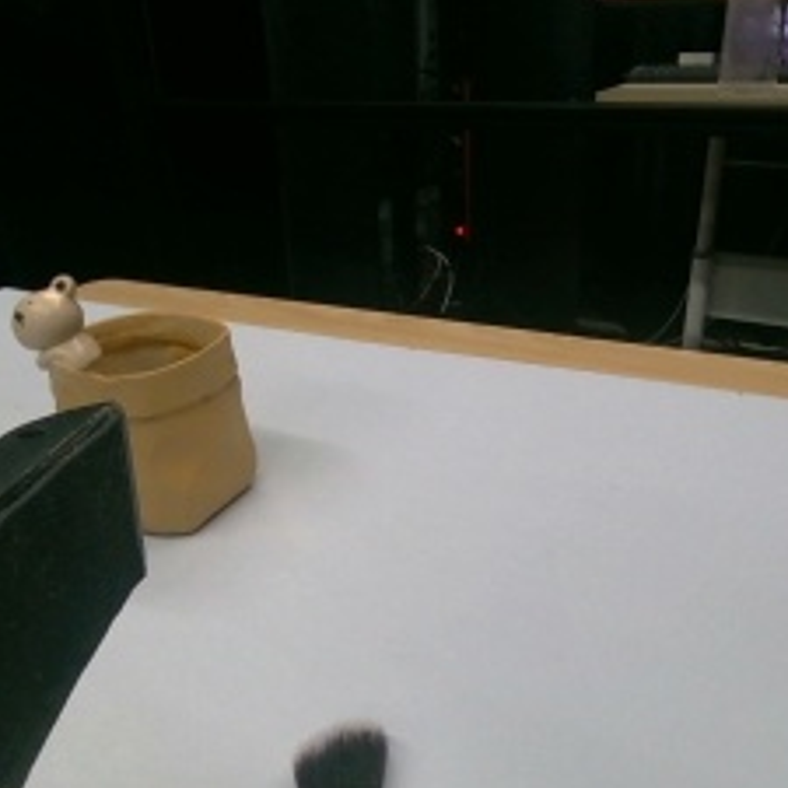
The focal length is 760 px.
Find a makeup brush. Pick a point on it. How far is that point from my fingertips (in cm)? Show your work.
Where the fingertips would meet: pixel (506, 453), depth ≈ 11.2 cm
Makeup brush: pixel (341, 758), depth ≈ 21.7 cm
Ahead = object depth − fingertip depth = 21.7 − 11.2 = 10.5 cm
Right of the fingertips ≈ -3.9 cm
Down from the fingertips ≈ 9.3 cm
Straight-line distance = √(ahead² + right² + down²) = √(10.5² + (-3.9)² + 9.3²) = 14.6 cm
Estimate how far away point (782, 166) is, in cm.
151.7
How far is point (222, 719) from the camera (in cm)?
23.8
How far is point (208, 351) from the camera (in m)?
0.306
